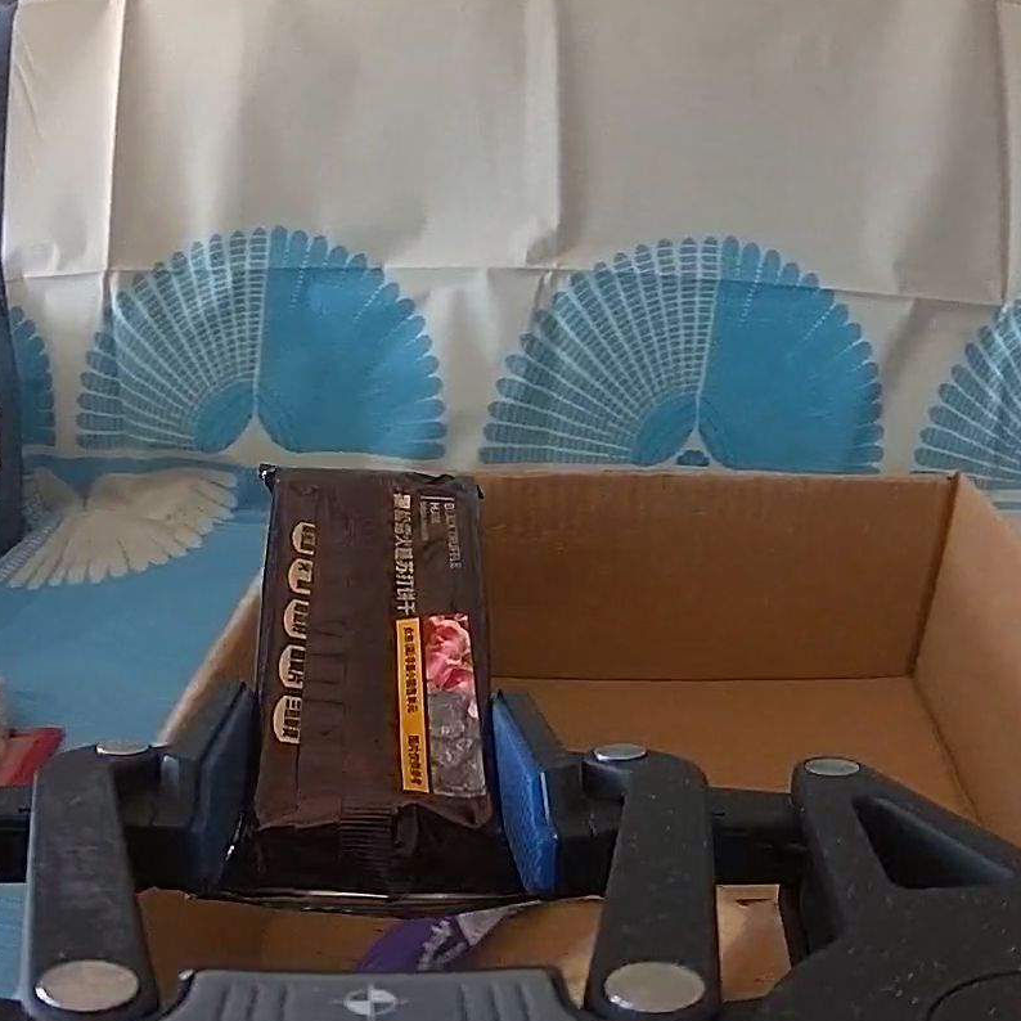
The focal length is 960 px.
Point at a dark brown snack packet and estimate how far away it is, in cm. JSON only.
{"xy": [372, 668], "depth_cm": 13.8}
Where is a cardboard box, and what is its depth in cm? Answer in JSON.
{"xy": [729, 621], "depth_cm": 39.6}
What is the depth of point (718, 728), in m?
0.380
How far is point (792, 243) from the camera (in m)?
0.565
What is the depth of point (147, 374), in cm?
65.9
